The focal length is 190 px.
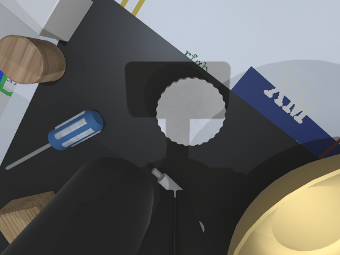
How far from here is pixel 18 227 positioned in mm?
172

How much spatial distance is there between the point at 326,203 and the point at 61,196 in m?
0.228

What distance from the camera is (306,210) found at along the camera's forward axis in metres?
0.183

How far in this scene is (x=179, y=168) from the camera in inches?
6.99

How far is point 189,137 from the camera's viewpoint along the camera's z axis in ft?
0.509

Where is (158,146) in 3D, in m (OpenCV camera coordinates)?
(-0.010, 0.017, 0.172)

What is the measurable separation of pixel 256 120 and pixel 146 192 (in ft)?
0.363

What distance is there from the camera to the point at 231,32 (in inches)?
5.61

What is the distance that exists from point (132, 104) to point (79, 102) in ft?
0.142

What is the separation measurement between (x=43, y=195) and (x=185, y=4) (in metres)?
0.204

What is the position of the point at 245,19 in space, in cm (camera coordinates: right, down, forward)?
(5.4, -7.8, 14.0)

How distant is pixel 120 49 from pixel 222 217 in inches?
7.11

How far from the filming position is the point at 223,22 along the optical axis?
0.461ft

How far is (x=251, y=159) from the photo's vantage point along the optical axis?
173 millimetres

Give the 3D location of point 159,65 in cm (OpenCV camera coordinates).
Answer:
(-0.8, -4.8, 15.1)

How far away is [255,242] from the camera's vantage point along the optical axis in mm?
189

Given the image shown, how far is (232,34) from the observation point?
5.62 inches

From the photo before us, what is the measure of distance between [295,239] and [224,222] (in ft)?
0.247
